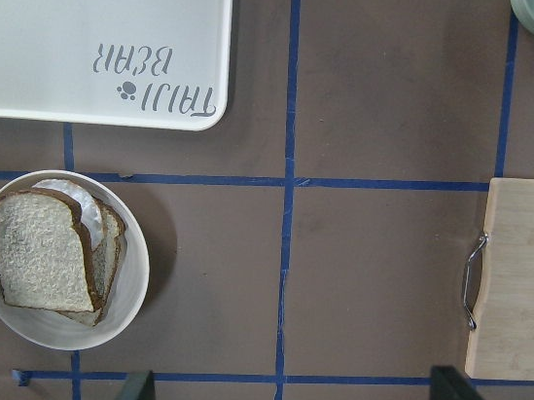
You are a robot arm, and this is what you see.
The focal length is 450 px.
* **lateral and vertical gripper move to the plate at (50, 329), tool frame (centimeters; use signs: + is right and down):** (-24.6, 11.0)
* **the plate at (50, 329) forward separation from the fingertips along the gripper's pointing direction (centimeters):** 34.1
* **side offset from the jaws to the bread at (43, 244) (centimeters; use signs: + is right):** -23.3
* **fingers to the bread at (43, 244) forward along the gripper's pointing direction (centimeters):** 30.9
